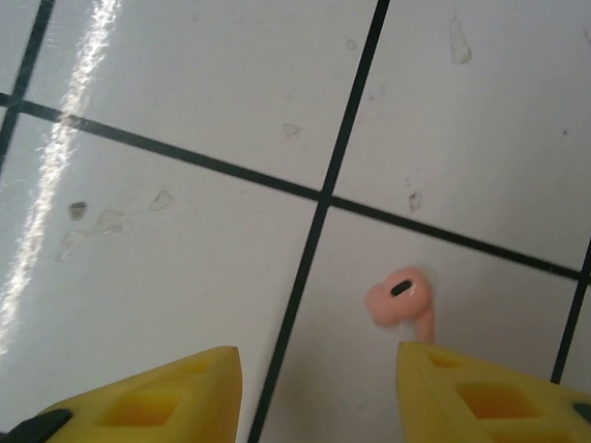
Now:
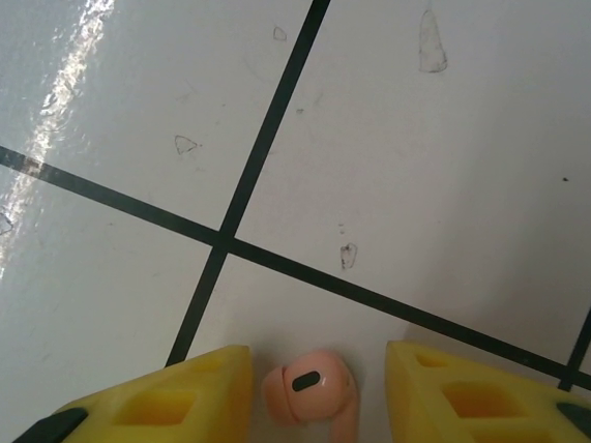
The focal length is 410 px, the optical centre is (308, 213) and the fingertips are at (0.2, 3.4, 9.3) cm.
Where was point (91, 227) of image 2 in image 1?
[229, 195]
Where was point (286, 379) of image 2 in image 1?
[384, 290]
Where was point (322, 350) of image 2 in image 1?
[406, 268]
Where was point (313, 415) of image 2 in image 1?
[405, 314]
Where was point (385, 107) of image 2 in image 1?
[430, 90]
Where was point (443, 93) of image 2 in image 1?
[470, 77]
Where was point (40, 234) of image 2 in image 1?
[193, 203]
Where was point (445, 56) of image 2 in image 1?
[470, 50]
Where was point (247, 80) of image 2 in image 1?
[332, 79]
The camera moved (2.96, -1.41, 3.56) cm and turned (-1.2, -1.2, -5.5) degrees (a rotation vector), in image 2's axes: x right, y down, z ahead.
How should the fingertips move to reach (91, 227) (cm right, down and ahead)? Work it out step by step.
In image 1: (229, 195)
Lens distortion: small
With the camera's turn undone = (229, 195) rotated by (1.2, 1.2, 5.5) degrees = (240, 179)
Parallax in x = 240 - 91 = 149 px
Pixels from centre = 240 - 308 = -68 px
Depth = (focal length · move right - pixels from centre · move ahead) / parallax = (410 · 2.96 - (-68) · 3.56) / 149 = (1213.6 - (-242.08)) / 149 = 1455.68 / 149 = 9.8 cm
Right of the camera = (x - centre x) · depth / focal length = (91 - 308) · 9.8 / 410 = -5.2 cm
Down from the camera = (y - centre y) · depth / focal length = (227 - 213) · 9.8 / 410 = 0.3 cm
Offset = (right, down, depth) - fingertips = (-5.2, 0.3, 9.8) - (0.2, 3.4, 9.3) = (-5.4, -3.1, 0.5) cm
Between the fingers? no
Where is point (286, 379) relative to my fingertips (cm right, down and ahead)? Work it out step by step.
In image 1: (384, 290)
Lens distortion: small
With the camera's turn undone = (384, 290) rotated by (1.2, 1.2, 5.5) degrees = (385, 289)
Parallax in x = 385 - 286 = 99 px
Pixels from centre = 385 - 308 = 77 px
Depth = (focal length · move right - pixels from centre · move ahead) / parallax = (410 · 2.96 - 77 · 3.56) / 99 = (1213.6 - 274.12) / 99 = 939.48 / 99 = 9.5 cm
Right of the camera = (x - centre x) · depth / focal length = (286 - 308) · 9.5 / 410 = -0.5 cm
Down from the camera = (y - centre y) · depth / focal length = (379 - 213) · 9.5 / 410 = 3.8 cm
Offset = (right, down, depth) - fingertips = (-0.5, 3.8, 9.5) - (0.2, 3.4, 9.3) = (-0.7, 0.4, 0.2) cm
Between the fingers? yes
